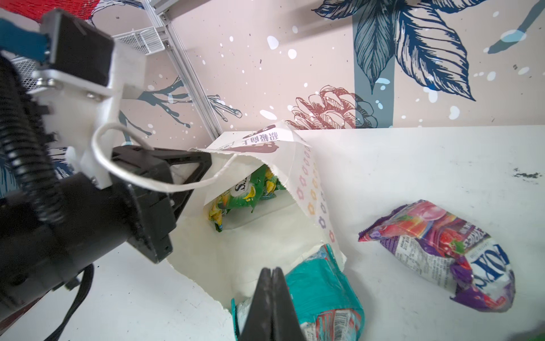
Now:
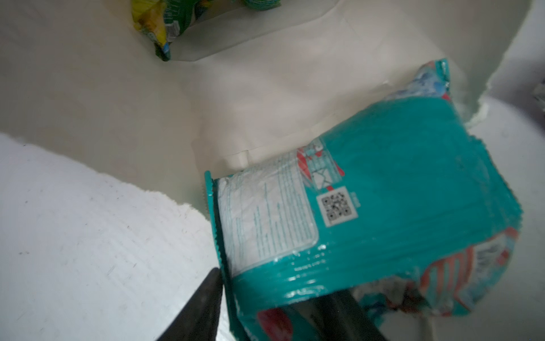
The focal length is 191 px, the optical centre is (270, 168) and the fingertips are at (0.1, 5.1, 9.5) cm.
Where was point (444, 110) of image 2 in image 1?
[324, 263]
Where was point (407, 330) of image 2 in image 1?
out of view
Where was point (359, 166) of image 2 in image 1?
[294, 285]
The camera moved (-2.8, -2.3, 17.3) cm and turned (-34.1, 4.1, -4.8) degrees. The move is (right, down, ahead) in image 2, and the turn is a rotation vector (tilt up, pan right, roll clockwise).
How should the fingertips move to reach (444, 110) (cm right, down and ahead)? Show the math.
Match in image 1: (324, 263)
Lens distortion: small
Without the rotation = (324, 263) rotated by (34.1, -4.1, 4.8) degrees = (302, 145)
Disparity in x = 302 - 444 = -142 px
Pixels from centre = 302 - 270 = 32 px
Depth = (focal length * move right - pixels from centre * move ahead) / disparity = (191 * (-2.8) - 32 * 17.3) / (-142) = (-534.8 - 553.6) / (-142) = -1088.4 / (-142) = 7.7 cm
Right of the camera = (x - centre x) * depth / focal length = (444 - 270) * 7.7 / 191 = 7.0 cm
Down from the camera = (y - centre y) * depth / focal length = (110 - 168) * 7.7 / 191 = -2.3 cm
Offset = (right, down, depth) - fingertips = (7.0, -2.3, 7.7) - (0.1, 5.1, 9.5) = (6.9, -7.4, -1.8) cm
Between the fingers? no
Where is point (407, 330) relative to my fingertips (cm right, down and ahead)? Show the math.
Match in image 1: out of view, so can't triangulate
Depth by eye ~ 10.4 cm
Right of the camera ~ 7.5 cm
Down from the camera ~ 8.2 cm
Offset = (right, down, depth) - fingertips = (7.5, 8.2, 10.4) - (0.1, 5.1, 9.5) = (7.4, 3.1, 0.9) cm
Between the fingers? no
